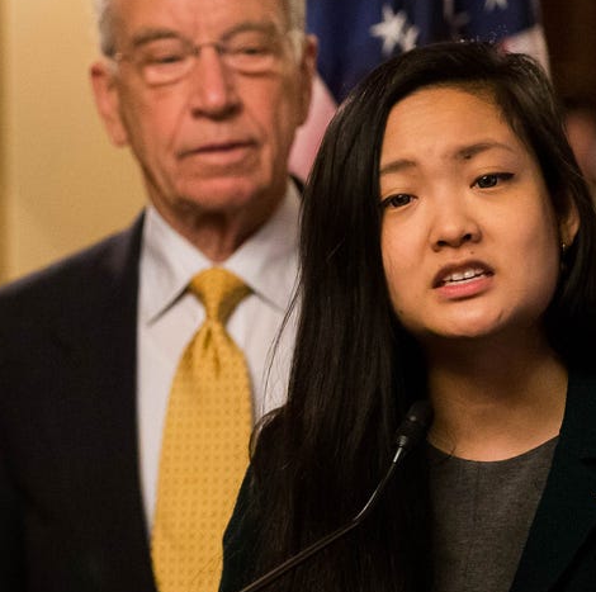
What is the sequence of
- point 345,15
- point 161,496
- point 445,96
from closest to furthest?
1. point 445,96
2. point 161,496
3. point 345,15

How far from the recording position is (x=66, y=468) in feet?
17.5

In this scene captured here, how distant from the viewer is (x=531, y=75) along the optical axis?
3663 millimetres

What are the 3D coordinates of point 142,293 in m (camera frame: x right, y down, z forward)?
(-0.23, 0.00, 5.54)

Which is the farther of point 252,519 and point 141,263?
point 141,263

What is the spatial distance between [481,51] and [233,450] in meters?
1.58

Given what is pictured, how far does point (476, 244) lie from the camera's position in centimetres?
341

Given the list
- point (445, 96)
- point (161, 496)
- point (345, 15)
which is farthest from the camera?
point (345, 15)

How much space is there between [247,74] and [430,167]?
1904 millimetres

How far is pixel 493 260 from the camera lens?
3409 millimetres

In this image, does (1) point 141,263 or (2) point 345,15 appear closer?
(1) point 141,263

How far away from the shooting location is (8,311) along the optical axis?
5586 millimetres

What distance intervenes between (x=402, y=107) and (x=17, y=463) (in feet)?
6.56

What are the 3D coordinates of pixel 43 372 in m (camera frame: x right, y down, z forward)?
(-0.36, 0.11, 5.46)

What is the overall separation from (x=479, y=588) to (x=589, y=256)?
0.34 meters

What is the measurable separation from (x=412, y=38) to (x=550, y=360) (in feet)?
10.5

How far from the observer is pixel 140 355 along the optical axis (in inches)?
215

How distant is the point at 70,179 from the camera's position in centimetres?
801

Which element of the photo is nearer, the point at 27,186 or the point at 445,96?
the point at 445,96

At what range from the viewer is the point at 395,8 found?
6.84 m

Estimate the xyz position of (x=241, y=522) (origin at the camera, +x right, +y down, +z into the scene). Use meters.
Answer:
(-0.06, 0.22, 3.76)

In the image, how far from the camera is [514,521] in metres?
3.55

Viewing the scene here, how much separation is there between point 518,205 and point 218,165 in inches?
74.5
